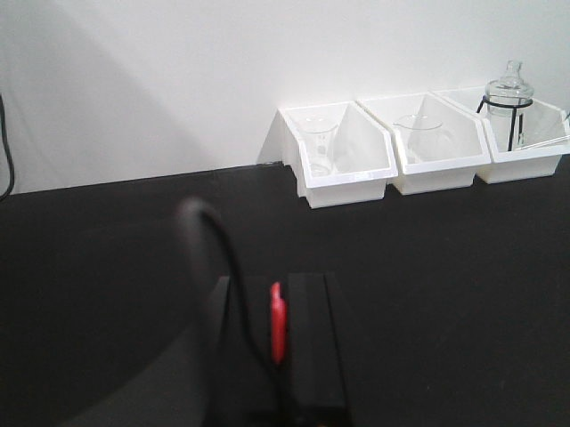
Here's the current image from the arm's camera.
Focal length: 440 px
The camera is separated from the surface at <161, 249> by 66.0 cm.
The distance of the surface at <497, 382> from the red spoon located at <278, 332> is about 42.9 cm.
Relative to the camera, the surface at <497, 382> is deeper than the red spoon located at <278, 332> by 33.7 cm.
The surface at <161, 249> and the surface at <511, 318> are 46.9 cm apart.
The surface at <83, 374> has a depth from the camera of 46.7 cm.
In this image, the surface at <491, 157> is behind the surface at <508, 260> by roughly 14.1 cm.
